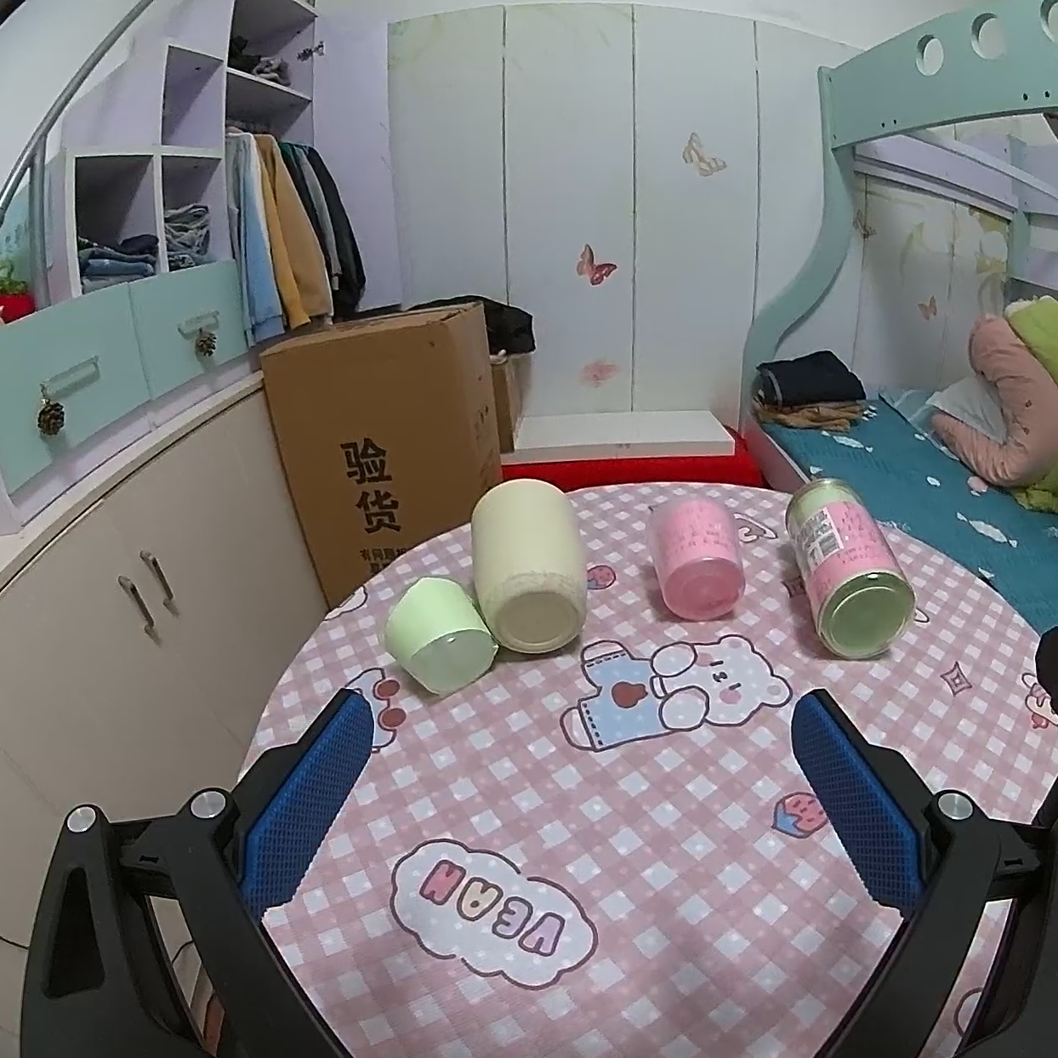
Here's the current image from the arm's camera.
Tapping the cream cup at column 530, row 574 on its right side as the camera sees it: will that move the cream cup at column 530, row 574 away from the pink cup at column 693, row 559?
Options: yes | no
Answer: yes
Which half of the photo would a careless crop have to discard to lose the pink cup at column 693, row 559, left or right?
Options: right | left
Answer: right
